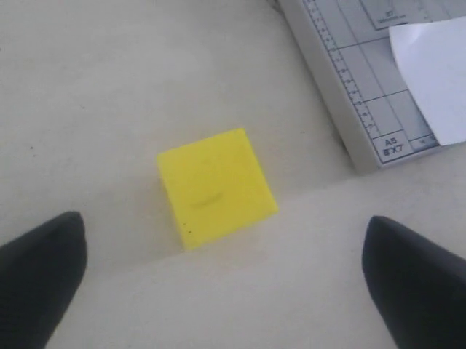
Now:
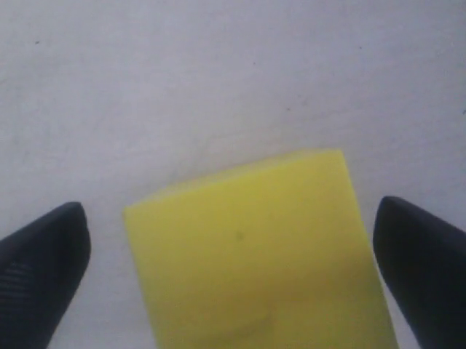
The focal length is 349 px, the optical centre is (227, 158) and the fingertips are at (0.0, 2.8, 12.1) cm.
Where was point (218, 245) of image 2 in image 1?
[196, 166]
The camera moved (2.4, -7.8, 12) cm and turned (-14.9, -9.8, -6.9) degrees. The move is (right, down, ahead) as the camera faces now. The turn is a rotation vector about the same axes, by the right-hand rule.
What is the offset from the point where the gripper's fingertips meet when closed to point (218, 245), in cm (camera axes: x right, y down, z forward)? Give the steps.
Same point in image 1: (196, 166)
Lens distortion: small
Without the rotation = (196, 166) rotated by (14.9, 9.8, 6.9) degrees = (261, 73)
Parallax in y = 73 − 245 = -172 px
Pixels from centre = 73 − 158 = -85 px
Depth = (focal length × move down − pixels from centre × move ahead) / parallax = (349 × (-7.8) − (-85) × 12) / (-172) = (-2722.2 − (-1020)) / (-172) = -1702.2 / (-172) = 9.9 cm
Right of the camera = (x − centre x) × depth / focal length = (218 − 227) × 9.9 / 349 = -0.3 cm
Down from the camera = (y − centre y) × depth / focal length = (245 − 158) × 9.9 / 349 = 2.5 cm
From the fingertips = (right, down, depth) − fingertips = (-0.3, 2.5, 9.9) − (0.0, 2.8, 12.1) = (-0.3, -0.3, -2.2) cm
Between the fingers? maybe
